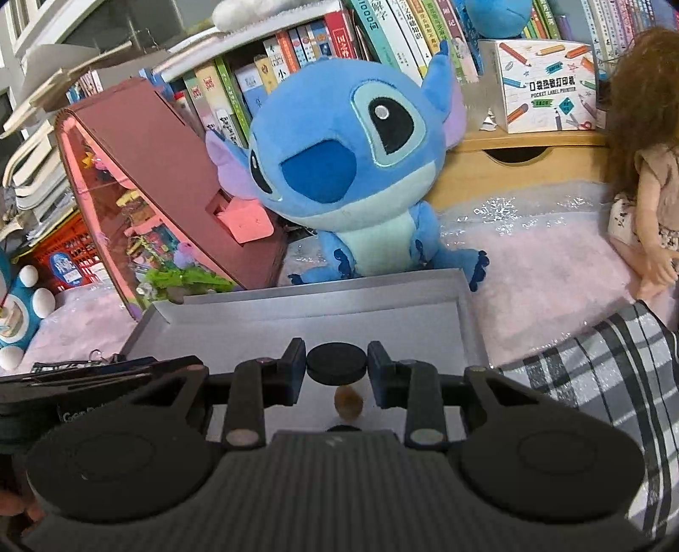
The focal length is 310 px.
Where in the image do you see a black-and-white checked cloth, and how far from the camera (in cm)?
(594, 382), 13.7 cm

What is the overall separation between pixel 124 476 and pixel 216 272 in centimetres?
23.6

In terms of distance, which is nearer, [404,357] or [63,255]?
[404,357]

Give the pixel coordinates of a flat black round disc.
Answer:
[336,364]

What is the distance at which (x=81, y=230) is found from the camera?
34.8 cm

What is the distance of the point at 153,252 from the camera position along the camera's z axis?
27.8 centimetres

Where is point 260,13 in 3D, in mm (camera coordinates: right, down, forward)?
(-76, -260, 237)

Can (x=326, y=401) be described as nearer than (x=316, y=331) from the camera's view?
Yes

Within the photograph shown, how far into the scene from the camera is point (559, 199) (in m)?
0.262

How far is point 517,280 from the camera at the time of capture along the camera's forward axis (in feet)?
0.757

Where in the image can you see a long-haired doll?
(649, 178)

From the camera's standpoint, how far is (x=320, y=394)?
202 millimetres

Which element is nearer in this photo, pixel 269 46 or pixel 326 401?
pixel 326 401

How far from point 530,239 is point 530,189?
0.058 m

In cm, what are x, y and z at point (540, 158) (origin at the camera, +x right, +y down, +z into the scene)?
(20.9, -11.4, 25.9)

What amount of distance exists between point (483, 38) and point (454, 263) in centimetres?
24.3

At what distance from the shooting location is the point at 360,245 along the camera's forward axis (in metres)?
0.235

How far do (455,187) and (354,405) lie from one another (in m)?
0.225

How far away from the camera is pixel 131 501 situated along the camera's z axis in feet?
0.106

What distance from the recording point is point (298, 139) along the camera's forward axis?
0.567 feet
